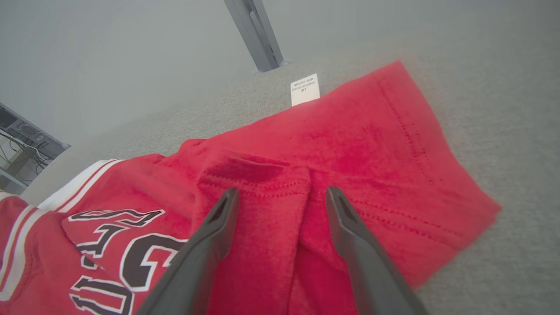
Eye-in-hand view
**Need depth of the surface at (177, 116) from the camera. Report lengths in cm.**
roughly 30.1 centimeters

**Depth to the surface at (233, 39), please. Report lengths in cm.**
roughly 50.6 centimeters

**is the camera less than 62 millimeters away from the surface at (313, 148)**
no

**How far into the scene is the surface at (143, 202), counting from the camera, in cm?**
roughly 18.0 centimeters

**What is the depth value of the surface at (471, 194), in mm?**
roughly 98 millimeters

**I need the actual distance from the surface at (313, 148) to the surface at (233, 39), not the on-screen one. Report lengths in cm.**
roughly 48.8 centimeters

